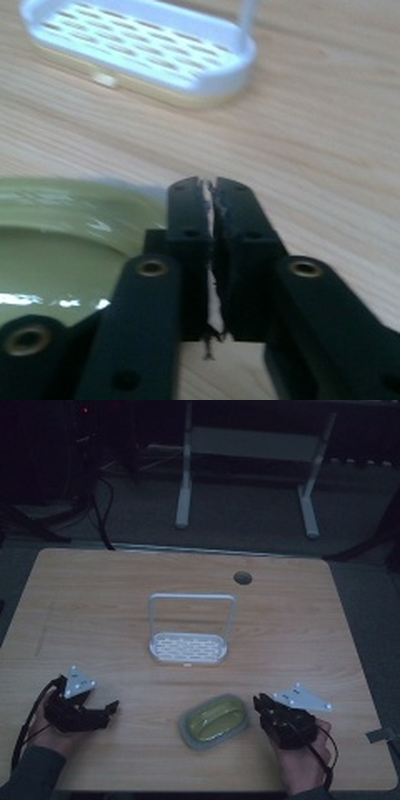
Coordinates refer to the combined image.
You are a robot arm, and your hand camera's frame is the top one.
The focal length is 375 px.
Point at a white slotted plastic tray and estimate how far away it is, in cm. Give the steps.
Location: (141, 43)
Opposite edges: (40, 48), (255, 48)
Span in the image = 255 - 40 = 215 px
Actual span ≈ 14.5 cm
Distance from the camera = focal length · actual span / span in the image = 375 · 14.5 / 215 = 25.3 cm
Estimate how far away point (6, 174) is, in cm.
20.3
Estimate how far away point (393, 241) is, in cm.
17.9
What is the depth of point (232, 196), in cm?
9.7
